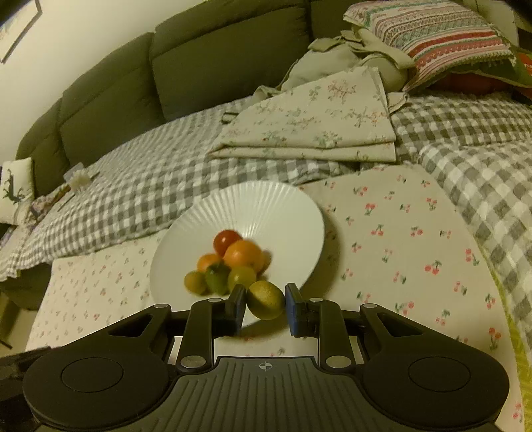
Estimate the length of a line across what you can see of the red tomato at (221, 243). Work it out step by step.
Real span ≈ 3.3 cm
Opposite edges: (214, 250), (234, 231)
Span in pixels = √((234 − 214)² + (250 − 231)²) = 28 px
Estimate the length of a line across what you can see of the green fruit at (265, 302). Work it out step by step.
Real span ≈ 2.2 cm
Opposite edges: (265, 280), (265, 319)
Span in pixels = 319 − 280 = 39 px
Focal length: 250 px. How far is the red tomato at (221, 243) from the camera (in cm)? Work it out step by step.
Distance = focal length × real span / span in pixels = 250 × 3.3 / 28 = 29.5 cm
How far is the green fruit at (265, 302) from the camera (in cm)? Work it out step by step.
Distance = focal length × real span / span in pixels = 250 × 2.2 / 39 = 14.1 cm
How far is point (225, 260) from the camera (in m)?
0.26
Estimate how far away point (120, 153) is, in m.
0.71
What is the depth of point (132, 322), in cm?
7.4
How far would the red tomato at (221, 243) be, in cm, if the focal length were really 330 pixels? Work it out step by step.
Distance = focal length × real span / span in pixels = 330 × 3.3 / 28 = 38.9 cm
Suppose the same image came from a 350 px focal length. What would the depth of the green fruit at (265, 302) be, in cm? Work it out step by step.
Distance = focal length × real span / span in pixels = 350 × 2.2 / 39 = 19.7 cm
